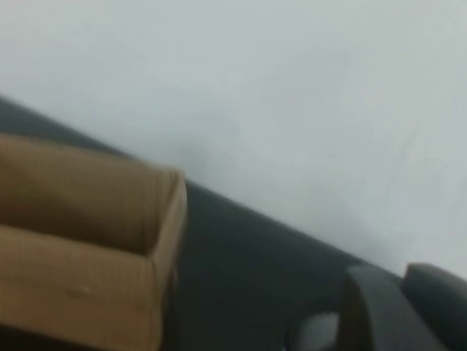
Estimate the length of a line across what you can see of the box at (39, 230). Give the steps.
True size ~ 15.9 cm
Edge pixels: (18, 327), (58, 145)
Size in pixels = sqrt((58 - 18)**2 + (327 - 145)**2) = 186 px
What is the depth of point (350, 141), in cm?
54.3
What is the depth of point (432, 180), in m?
0.520
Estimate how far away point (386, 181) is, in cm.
54.7
